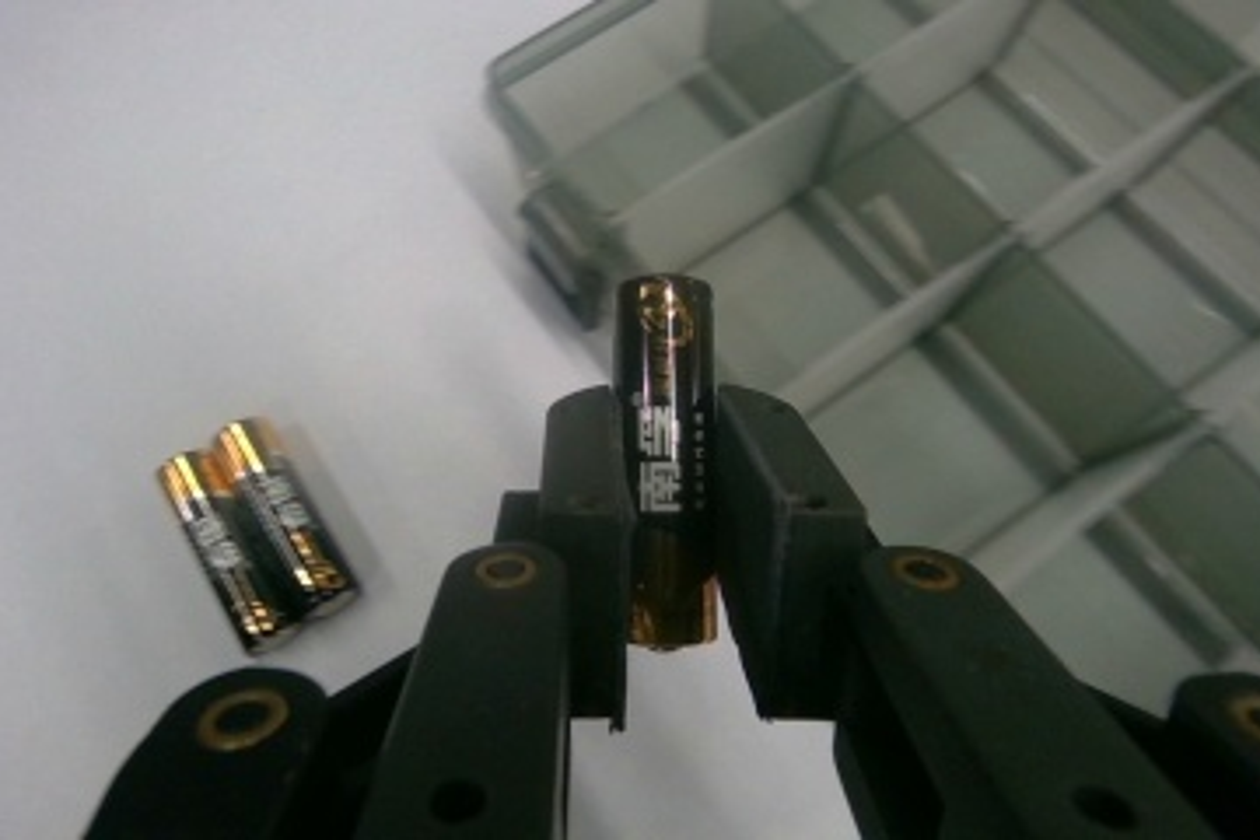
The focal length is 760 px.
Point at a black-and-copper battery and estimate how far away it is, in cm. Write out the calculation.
Position in the image: (663, 306)
Endpoints: (662, 277), (667, 648)
Span in pixels = sqrt((667 - 662)**2 + (648 - 277)**2) = 371 px
Actual span ~ 4.8 cm
Distance = focal length * actual span / span in pixels = 760 * 4.8 / 371 = 9.8 cm
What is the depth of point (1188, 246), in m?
0.188
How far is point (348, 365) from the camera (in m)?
0.194
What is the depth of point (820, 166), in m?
0.190
